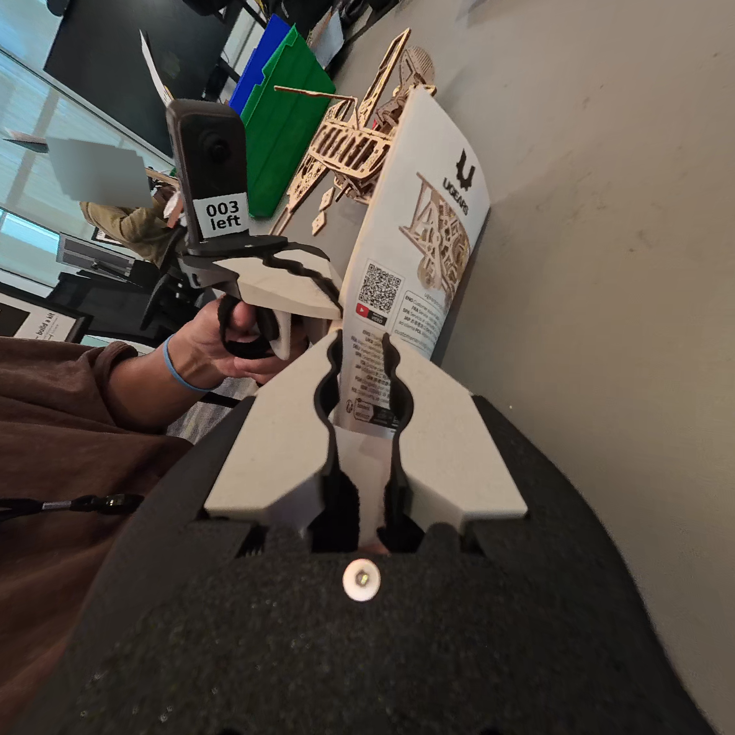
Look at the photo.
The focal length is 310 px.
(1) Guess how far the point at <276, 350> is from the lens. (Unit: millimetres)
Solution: 202 millimetres
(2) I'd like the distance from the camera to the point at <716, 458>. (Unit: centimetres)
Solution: 10.0 centimetres
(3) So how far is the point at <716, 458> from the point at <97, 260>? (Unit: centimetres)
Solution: 232.6 centimetres
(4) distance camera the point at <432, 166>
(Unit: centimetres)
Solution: 15.5 centimetres
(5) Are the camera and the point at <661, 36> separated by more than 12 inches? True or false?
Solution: False
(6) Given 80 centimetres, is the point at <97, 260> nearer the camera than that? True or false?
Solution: False
